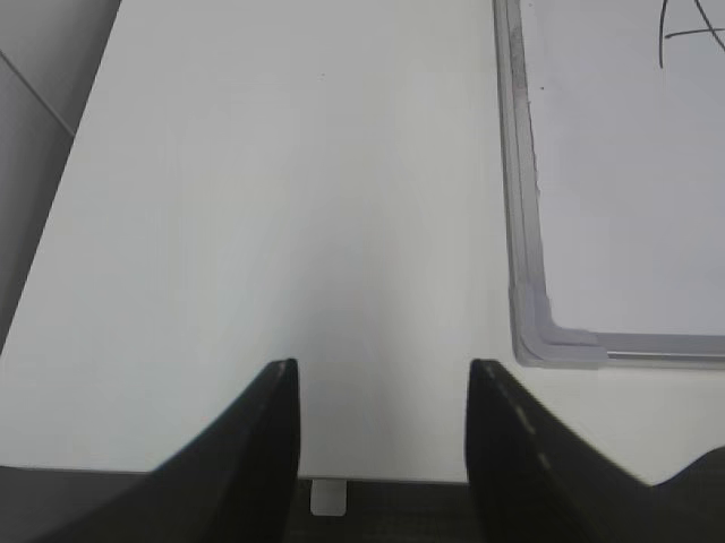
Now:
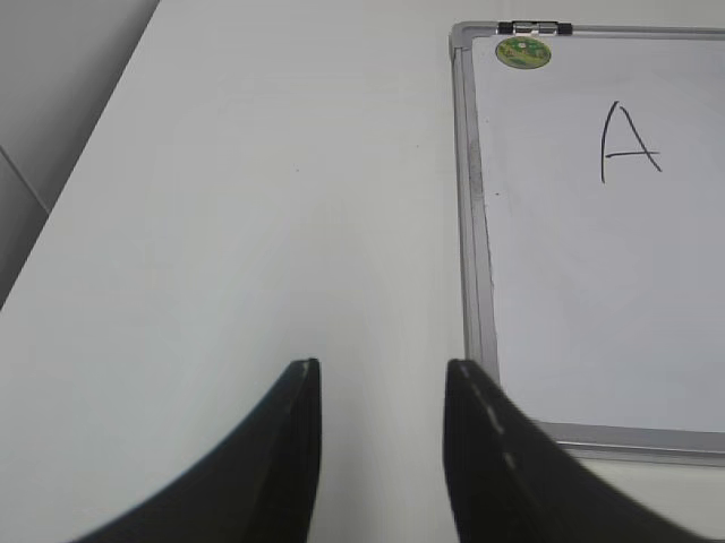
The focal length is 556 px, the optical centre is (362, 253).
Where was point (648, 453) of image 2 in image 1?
[701, 358]
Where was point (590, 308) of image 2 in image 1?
[644, 210]
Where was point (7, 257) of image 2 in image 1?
[38, 182]
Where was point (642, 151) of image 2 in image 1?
[707, 28]
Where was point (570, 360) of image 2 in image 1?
[621, 266]
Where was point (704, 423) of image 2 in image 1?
out of view
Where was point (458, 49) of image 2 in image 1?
out of view
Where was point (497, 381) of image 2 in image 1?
[543, 292]
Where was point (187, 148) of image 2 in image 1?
[205, 56]
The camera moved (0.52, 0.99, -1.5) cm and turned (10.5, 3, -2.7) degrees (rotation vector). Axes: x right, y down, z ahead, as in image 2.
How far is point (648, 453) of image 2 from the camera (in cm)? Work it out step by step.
Same point in image 1: (701, 358)
Lens distortion: small
Corrected for the turn = (701, 358) rotated by (-10.5, -3, 2.7) degrees = (672, 480)
Parallax in y = 480 - 453 = 27 px
Pixels from centre = 480 - 253 = 227 px
Depth = (focal length * move down - pixels from centre * move ahead) / parallax = (556 * 0.99 - 227 * (-1.5)) / 27 = (550.44 - (-340.5)) / 27 = 890.94 / 27 = 33.0 cm
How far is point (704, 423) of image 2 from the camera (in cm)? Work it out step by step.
Same point in image 1: out of view, so can't triangulate
Estimated depth ≈ 33.0 cm
